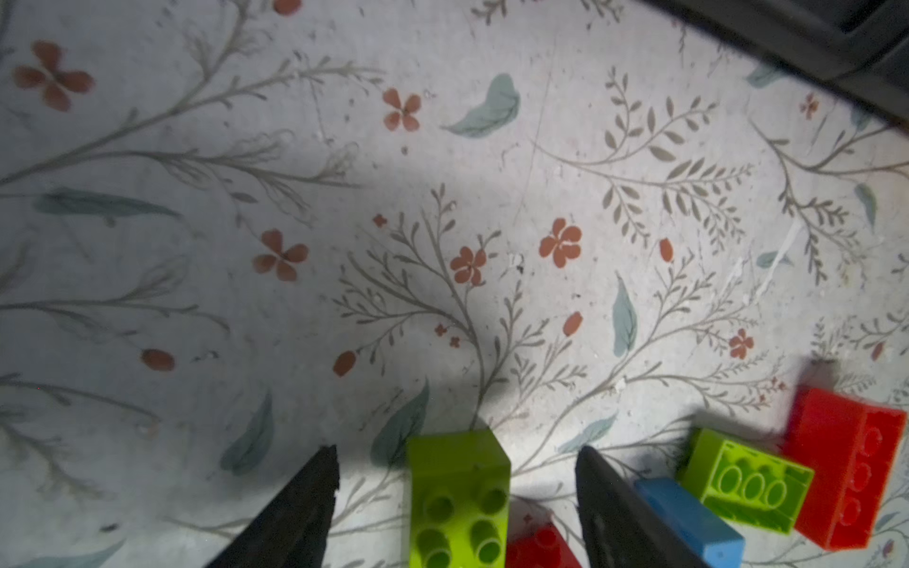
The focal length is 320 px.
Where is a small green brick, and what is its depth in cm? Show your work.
Pixel: (457, 496)
Edge pixels: (411, 498), (509, 498)
Size in the image = 509 - 411 = 98 px
Physical size ≈ 3.1 cm
Depth = focal length * physical size / size in the image = 320 * 3.1 / 98 = 10.1 cm
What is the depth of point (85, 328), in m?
0.084
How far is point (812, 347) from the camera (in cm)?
15.9
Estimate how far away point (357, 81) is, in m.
0.093
